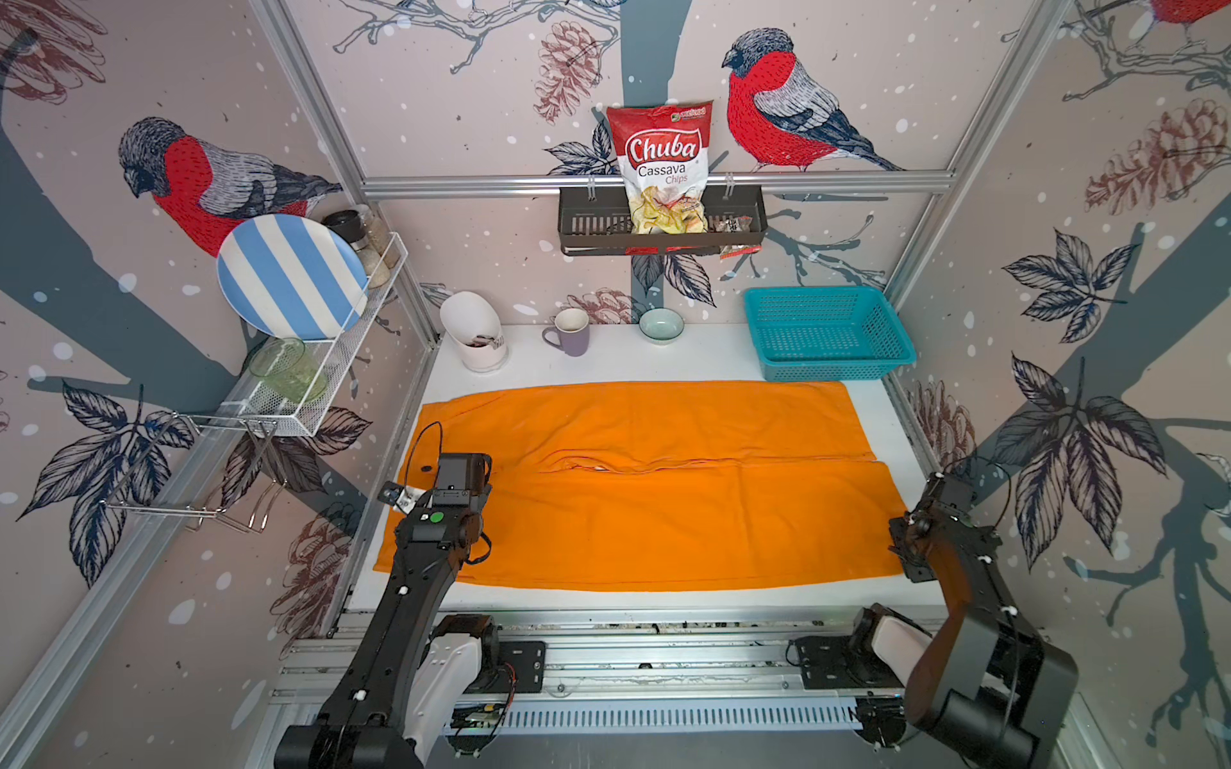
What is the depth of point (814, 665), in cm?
74.2
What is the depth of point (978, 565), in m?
0.53
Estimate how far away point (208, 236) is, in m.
0.65
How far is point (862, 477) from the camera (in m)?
0.97
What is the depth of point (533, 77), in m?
0.83
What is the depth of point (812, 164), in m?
0.96
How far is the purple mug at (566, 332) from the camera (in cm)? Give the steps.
Edges: (542, 332), (590, 332)
Actual span ≈ 11.9 cm
Apparent span = 590 - 542 = 48 px
Focal length ≈ 470 px
Depth = focal length × actual span / apparent span = 470 × 11.9 / 48 = 116.5 cm
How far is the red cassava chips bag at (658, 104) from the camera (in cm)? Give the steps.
Edges: (606, 107), (711, 101)
Actual span ≈ 18.2 cm
Apparent span = √((711 - 606)² + (107 - 101)²) = 105 px
Depth = focal length × actual span / apparent span = 470 × 18.2 / 105 = 81.5 cm
